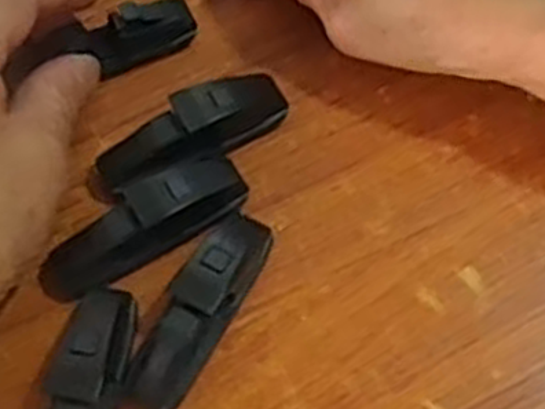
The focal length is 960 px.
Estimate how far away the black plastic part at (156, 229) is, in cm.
34.0
